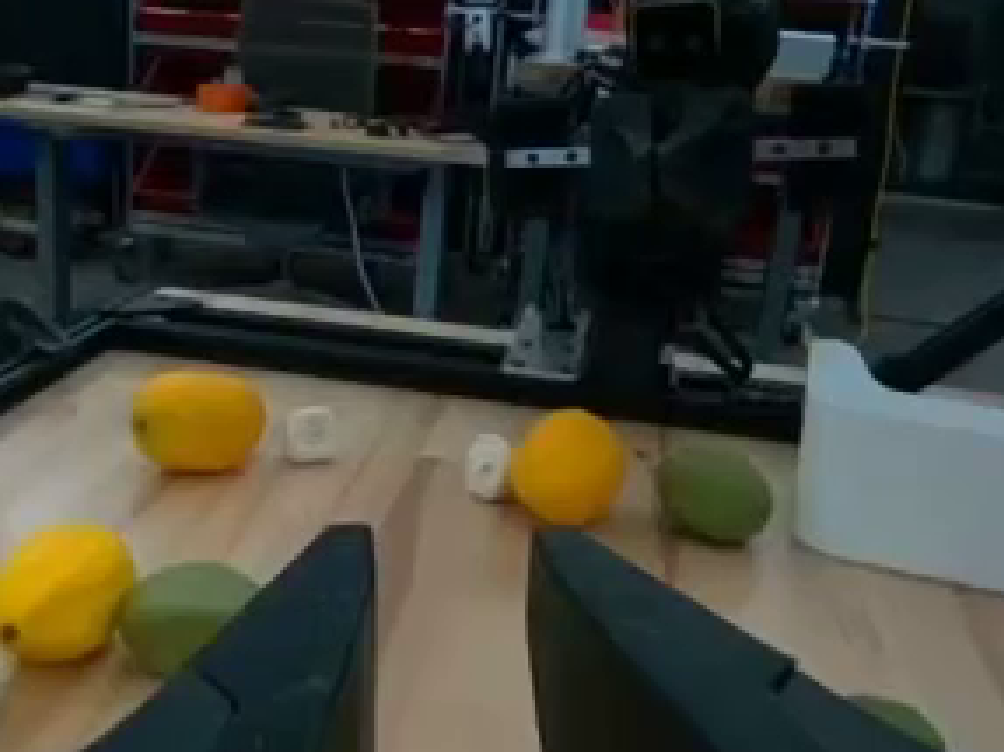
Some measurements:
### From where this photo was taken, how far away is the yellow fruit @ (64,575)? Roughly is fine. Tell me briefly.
About 0.42 m.

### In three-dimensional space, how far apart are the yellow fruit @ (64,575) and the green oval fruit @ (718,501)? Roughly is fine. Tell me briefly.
Just about 0.32 m.

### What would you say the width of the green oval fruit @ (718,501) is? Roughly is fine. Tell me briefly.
Best guess: 0.06 m.

